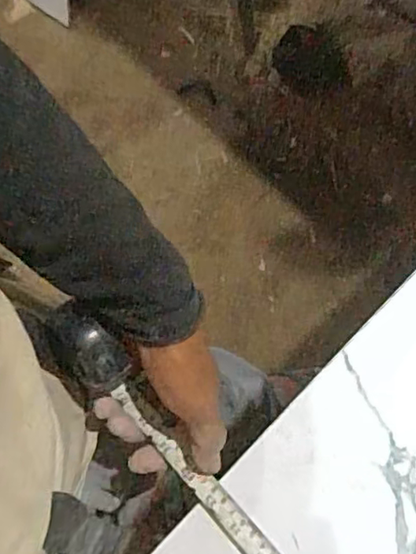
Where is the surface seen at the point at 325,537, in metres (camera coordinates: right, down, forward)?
(0.084, 0.179, 0.420)

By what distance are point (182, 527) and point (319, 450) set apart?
11.1 cm

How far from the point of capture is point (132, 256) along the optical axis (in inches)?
16.02

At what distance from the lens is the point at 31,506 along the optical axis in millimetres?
339

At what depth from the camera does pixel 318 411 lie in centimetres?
44.7

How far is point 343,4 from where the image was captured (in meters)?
1.408

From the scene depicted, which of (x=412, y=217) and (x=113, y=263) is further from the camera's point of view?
(x=412, y=217)

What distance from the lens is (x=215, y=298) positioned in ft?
4.355

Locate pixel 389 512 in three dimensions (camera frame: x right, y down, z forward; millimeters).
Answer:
(131, 165, 419)

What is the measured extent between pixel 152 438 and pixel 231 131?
3.599ft

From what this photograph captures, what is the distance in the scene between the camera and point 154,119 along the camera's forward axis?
149.4cm

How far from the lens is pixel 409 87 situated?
1.231 m

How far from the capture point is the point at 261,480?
0.438m

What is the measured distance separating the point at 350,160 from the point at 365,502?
3.220 feet

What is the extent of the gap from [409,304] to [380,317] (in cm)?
2.5

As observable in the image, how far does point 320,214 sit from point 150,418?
91.2 cm

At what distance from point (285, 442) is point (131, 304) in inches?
6.06

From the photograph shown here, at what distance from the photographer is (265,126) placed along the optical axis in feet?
4.564

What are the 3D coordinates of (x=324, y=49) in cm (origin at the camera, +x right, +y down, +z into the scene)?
(28.7, -56.5, 135.1)
